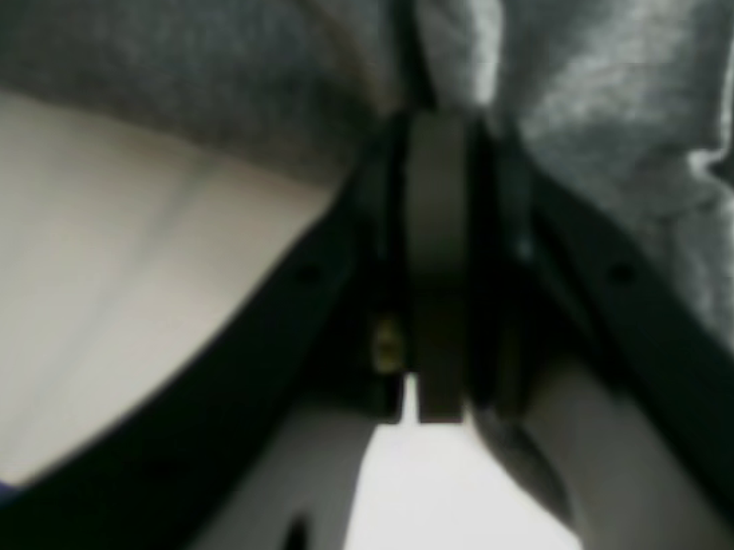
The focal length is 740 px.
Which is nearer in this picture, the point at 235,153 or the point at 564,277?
the point at 564,277

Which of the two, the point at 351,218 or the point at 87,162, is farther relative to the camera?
the point at 87,162

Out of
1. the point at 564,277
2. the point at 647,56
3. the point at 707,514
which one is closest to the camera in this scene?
the point at 707,514

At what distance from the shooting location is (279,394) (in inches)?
2.71

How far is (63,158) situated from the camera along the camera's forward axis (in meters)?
0.158

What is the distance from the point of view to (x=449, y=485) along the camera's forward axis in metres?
0.162

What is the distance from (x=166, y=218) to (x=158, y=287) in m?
0.015

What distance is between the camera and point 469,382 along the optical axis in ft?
0.337

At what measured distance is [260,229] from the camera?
154 mm

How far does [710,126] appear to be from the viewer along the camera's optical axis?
0.122 metres

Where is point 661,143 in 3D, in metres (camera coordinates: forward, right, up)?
(0.124, 0.053, 0.023)

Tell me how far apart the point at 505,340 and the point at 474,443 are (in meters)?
0.064

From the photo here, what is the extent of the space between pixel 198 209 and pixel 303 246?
70mm

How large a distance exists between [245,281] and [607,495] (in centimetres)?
9.7

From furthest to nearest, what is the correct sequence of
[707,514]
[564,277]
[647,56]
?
1. [647,56]
2. [564,277]
3. [707,514]

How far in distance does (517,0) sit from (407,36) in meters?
0.020

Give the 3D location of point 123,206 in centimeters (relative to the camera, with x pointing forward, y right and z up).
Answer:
(15.9, -4.9, 1.5)

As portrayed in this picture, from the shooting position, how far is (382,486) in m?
0.165

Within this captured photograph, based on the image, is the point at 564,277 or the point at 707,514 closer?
the point at 707,514

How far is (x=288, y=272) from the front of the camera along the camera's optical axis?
0.086 meters

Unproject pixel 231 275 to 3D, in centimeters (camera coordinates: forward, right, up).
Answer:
(15.8, -2.7, 0.0)

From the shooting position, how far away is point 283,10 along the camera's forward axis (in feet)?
0.413

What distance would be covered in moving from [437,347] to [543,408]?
0.63 inches
